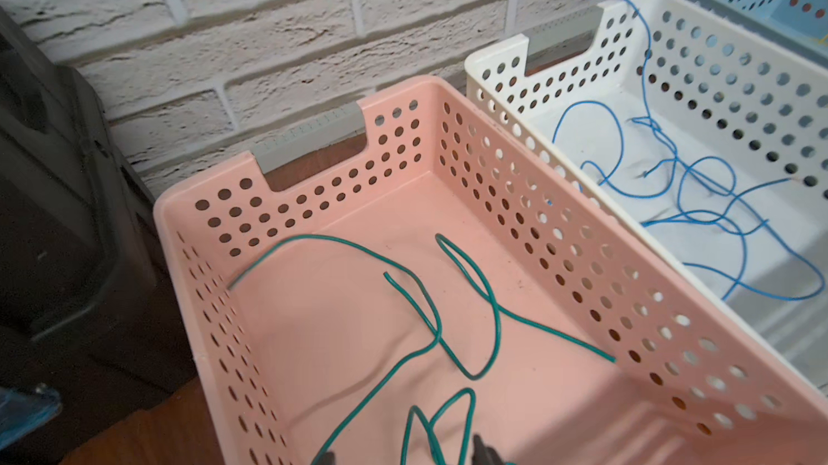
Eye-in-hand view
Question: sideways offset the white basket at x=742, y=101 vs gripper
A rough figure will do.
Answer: 10 inches to the right, roughly.

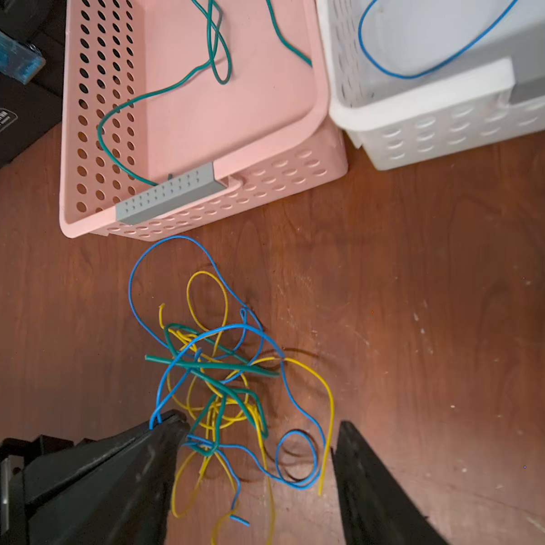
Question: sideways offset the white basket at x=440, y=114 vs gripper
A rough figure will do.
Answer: 3 inches to the right, roughly.

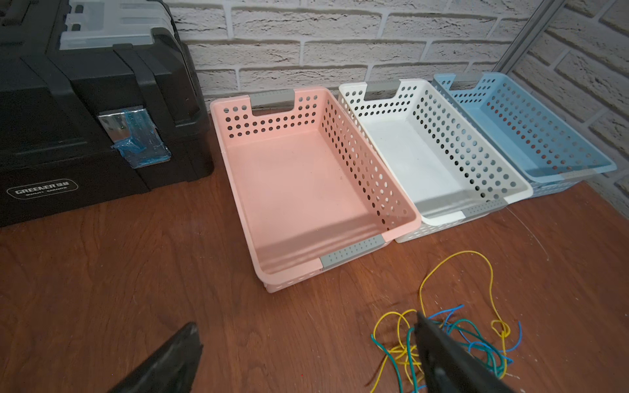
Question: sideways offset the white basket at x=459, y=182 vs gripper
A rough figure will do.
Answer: 11 inches to the right, roughly.

